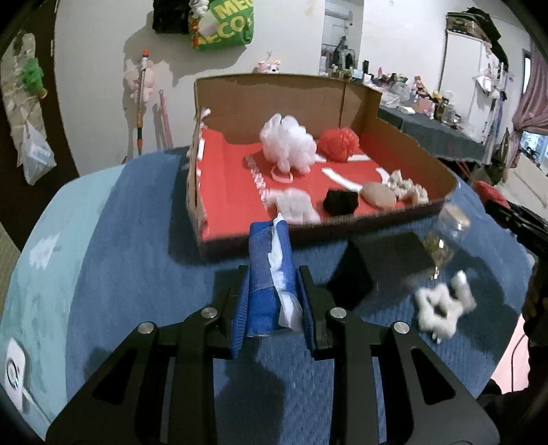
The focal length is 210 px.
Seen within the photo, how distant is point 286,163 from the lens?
11.22 inches

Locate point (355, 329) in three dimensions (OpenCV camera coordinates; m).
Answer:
(0.031, 0.041, 0.067)

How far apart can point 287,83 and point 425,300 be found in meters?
0.382

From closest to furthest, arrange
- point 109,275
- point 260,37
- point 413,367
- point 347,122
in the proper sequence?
1. point 413,367
2. point 109,275
3. point 347,122
4. point 260,37

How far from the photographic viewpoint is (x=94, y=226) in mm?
219

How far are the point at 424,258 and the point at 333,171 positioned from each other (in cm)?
22.3

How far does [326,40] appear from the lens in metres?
2.800

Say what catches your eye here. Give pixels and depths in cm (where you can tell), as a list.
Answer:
- dark box (387, 260): 12.3 cm
- red pouf (339, 143): 33.3 cm
- white pouf (287, 142): 27.0 cm
- blue tissue pack (265, 274): 11.3 cm
- cardboard box (308, 89): 33.7 cm
- clear jar (445, 236)

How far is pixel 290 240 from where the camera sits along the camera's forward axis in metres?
0.199

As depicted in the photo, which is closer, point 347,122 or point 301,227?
point 301,227

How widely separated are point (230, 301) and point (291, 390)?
0.300 feet

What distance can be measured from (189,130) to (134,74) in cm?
51.3

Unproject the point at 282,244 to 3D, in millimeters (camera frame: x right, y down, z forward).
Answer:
(6, 15, 124)

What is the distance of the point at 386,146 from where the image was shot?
36.1cm

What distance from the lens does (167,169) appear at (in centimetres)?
31.1

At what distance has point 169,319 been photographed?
144 mm

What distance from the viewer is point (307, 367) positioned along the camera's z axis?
125 mm

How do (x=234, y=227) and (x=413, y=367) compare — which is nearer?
(x=413, y=367)
